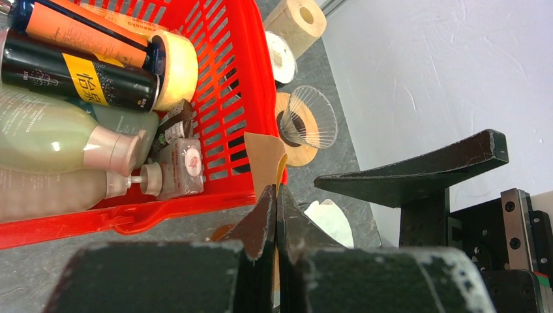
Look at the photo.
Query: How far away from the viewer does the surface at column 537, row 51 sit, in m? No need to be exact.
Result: 0.52 m
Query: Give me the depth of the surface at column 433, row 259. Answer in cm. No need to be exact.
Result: 3 cm
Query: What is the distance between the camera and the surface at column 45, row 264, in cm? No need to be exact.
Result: 33 cm
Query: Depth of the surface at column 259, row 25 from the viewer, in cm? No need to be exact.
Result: 31 cm
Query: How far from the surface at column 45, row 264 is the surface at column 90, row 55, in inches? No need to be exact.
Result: 10 in
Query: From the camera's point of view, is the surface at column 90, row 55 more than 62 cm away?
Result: no
